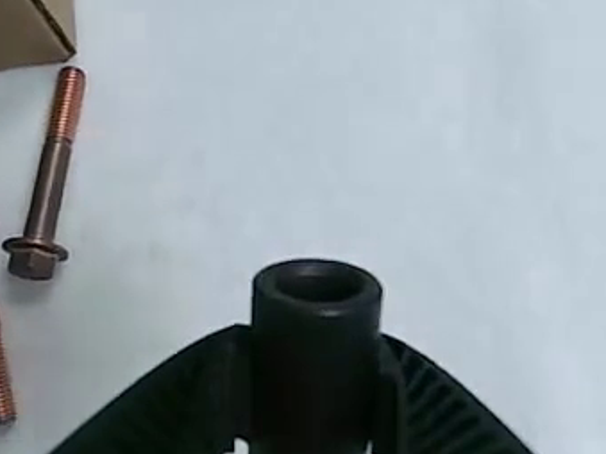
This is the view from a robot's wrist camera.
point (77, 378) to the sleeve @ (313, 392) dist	156 millimetres
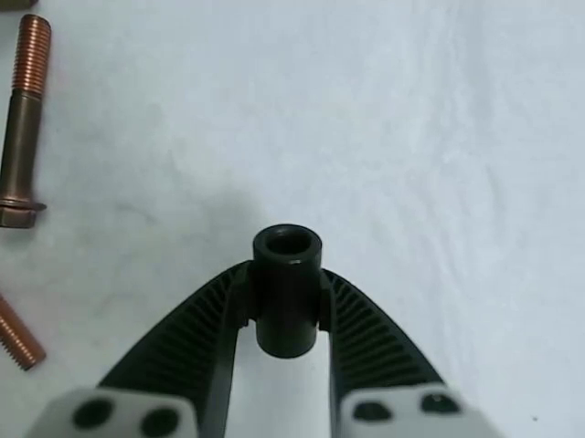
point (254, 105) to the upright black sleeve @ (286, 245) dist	55 millimetres
